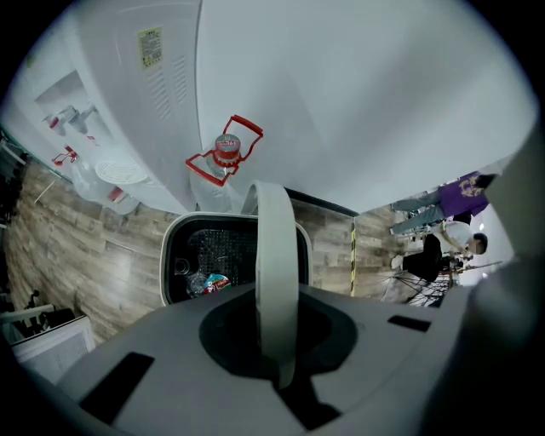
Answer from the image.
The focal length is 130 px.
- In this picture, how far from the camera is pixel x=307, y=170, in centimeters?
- Maybe 61.7 cm.
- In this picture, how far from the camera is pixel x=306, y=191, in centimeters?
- Maybe 81.4 cm.
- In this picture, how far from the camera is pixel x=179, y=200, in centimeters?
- Maybe 44.7 cm.
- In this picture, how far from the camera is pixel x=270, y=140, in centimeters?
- Maybe 47.0 cm.
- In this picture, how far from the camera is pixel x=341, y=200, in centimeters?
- Maybe 86.5 cm.
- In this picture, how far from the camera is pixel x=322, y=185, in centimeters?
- Maybe 72.1 cm.
